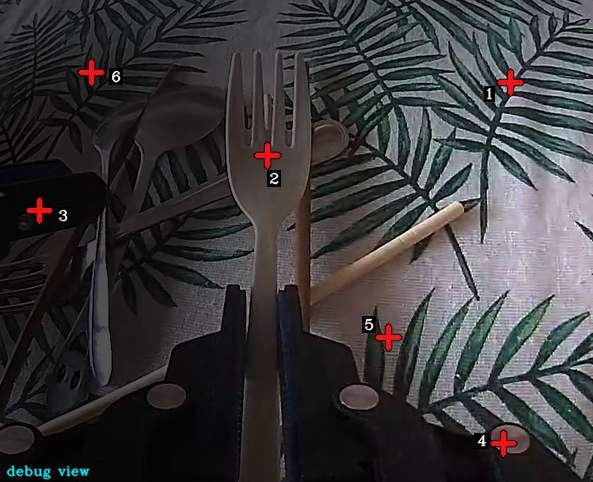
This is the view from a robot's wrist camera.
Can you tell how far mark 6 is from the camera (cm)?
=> 24.7 centimeters
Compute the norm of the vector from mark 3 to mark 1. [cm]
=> 20.0 centimeters
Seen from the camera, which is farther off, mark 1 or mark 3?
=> Mark 1
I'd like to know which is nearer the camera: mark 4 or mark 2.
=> Mark 4
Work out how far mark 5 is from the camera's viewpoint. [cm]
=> 16.1 centimeters
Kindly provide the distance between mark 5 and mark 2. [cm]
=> 7.3 centimeters
